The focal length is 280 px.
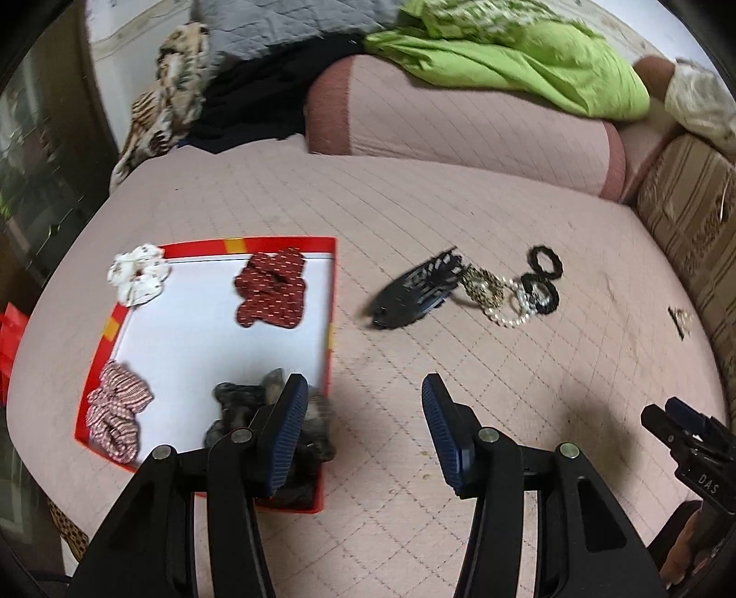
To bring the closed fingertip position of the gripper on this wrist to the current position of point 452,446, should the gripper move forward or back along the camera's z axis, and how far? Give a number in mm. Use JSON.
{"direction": "back", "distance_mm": 60}

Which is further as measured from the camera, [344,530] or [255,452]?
[344,530]

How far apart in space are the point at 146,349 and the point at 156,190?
0.413m

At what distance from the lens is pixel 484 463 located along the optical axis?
6.5 cm

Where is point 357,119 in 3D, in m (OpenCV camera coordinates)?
(-0.017, -0.370, 0.468)

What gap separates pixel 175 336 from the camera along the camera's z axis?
24.5 cm

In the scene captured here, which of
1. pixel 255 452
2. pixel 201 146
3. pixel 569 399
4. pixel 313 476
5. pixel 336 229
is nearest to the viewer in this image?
pixel 255 452

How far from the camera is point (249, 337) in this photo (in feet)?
0.819

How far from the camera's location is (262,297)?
0.243 metres

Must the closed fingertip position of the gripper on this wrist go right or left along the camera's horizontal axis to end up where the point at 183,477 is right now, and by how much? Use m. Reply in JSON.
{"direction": "left", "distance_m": 0.053}

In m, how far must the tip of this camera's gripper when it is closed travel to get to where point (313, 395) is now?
0.068

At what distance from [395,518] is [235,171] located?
56.7 centimetres

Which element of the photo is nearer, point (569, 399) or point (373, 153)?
point (569, 399)

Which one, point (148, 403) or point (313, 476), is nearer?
point (313, 476)

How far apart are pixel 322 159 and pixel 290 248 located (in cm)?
29.5

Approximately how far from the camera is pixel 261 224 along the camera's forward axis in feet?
1.185

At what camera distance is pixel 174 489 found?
5.1 cm

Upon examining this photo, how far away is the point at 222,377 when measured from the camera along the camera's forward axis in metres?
0.224

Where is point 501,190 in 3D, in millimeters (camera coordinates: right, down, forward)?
(243, -210, 434)

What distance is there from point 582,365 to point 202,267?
459 millimetres

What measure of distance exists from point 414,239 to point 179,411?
0.322m

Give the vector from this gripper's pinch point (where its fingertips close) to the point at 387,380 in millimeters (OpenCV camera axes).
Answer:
(19, 28, 106)

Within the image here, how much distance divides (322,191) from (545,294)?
351mm

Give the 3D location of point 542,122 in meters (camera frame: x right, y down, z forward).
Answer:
(0.375, -0.393, 0.415)

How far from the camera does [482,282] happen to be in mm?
300

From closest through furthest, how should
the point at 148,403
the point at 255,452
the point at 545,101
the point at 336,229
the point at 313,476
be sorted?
the point at 255,452 → the point at 313,476 → the point at 148,403 → the point at 336,229 → the point at 545,101

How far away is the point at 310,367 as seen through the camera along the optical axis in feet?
0.776
